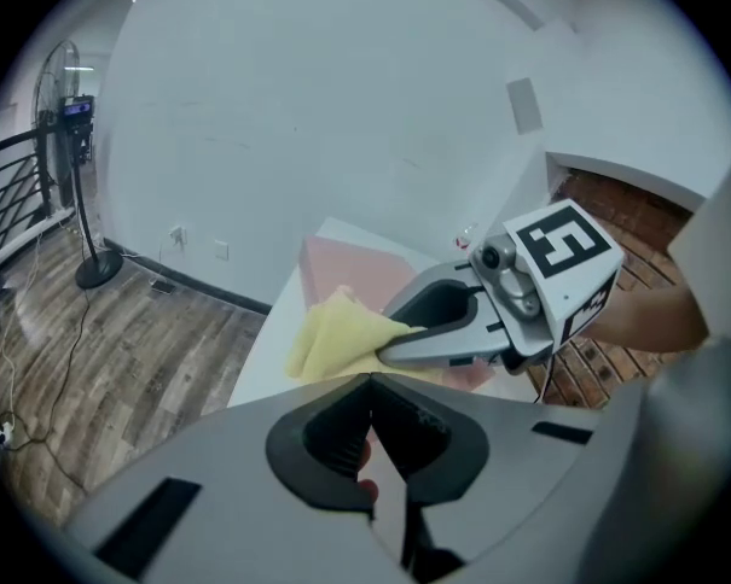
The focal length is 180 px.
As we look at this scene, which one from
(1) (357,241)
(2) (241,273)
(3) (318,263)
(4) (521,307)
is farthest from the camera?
(2) (241,273)

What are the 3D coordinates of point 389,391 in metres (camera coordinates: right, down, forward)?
(0.012, 0.051, 0.086)

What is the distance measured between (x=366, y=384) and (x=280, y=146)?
84.5 centimetres

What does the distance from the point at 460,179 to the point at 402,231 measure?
344 mm

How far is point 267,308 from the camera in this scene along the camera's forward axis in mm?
1038

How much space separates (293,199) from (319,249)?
55.5cm

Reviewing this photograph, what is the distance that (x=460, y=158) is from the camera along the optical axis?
596 millimetres

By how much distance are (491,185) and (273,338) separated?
95.4 cm

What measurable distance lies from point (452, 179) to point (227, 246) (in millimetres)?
1115

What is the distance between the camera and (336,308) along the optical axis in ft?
0.423

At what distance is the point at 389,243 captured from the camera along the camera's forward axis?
27.23 inches

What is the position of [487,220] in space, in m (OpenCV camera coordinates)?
(0.500, -0.294, 0.632)

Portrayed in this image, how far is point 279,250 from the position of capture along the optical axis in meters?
0.825

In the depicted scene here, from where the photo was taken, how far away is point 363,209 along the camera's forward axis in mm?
728

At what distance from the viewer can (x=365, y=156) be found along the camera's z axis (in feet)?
1.978

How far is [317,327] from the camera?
12.8 centimetres

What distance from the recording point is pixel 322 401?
0.074m

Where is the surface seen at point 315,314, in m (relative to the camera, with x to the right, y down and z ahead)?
(-0.036, 0.016, 0.130)

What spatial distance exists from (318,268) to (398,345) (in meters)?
0.167

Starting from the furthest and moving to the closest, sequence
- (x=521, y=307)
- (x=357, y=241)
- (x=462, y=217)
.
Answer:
(x=462, y=217) → (x=357, y=241) → (x=521, y=307)

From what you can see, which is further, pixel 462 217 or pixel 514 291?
pixel 462 217

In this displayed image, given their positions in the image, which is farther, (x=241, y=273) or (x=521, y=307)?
(x=241, y=273)

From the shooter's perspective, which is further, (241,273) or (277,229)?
(241,273)
